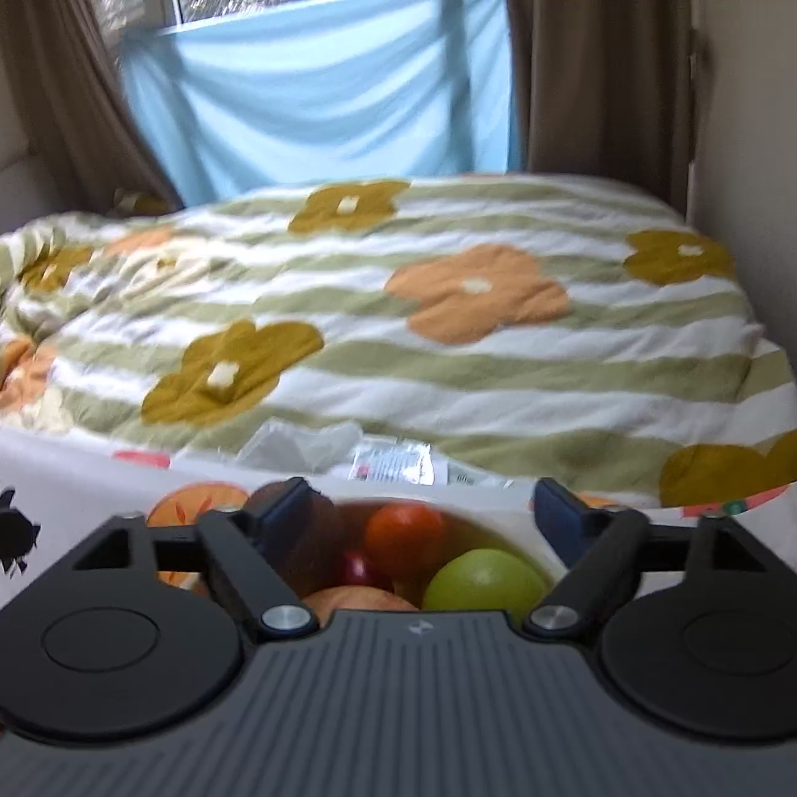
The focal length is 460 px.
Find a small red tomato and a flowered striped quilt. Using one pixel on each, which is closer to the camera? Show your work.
Small red tomato: pixel (407, 532), depth ≈ 18.5 cm
Flowered striped quilt: pixel (530, 325), depth ≈ 64.8 cm
Compare the depths: 18.5 < 64.8
Answer: small red tomato
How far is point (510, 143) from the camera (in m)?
1.230
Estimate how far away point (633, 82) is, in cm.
93.9
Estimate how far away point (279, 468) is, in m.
0.415
